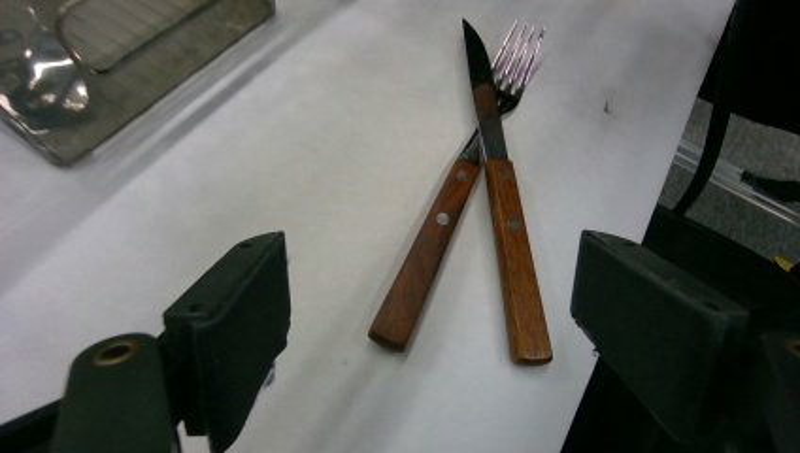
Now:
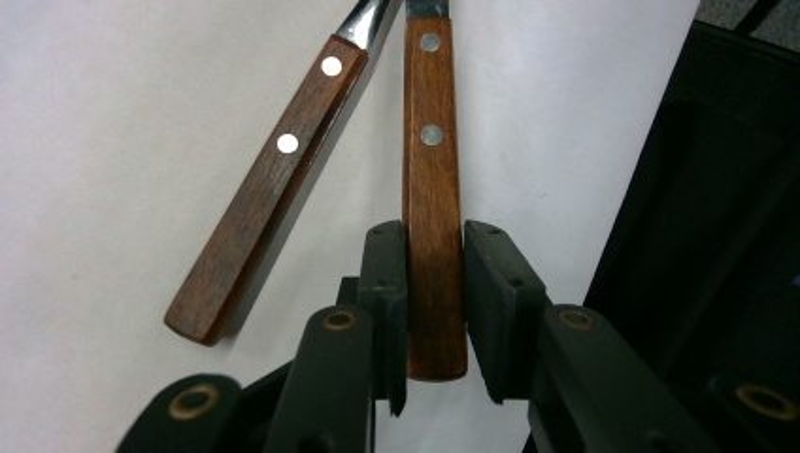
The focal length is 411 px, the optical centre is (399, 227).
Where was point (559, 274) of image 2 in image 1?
hidden
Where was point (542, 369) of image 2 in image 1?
on the gripper
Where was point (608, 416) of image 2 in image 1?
on the gripper
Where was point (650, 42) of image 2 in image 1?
[638, 194]
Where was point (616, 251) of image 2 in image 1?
hidden
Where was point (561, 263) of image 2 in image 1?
hidden
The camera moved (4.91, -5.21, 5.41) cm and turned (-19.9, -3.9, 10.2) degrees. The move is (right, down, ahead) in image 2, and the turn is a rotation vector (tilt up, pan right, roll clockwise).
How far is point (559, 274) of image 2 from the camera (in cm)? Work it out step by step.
In image 1: hidden, so can't triangulate
Depth ≈ 12.4 cm
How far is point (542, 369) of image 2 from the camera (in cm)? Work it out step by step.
In image 1: it moves with the camera, so can't triangulate
Depth ≈ 6.7 cm
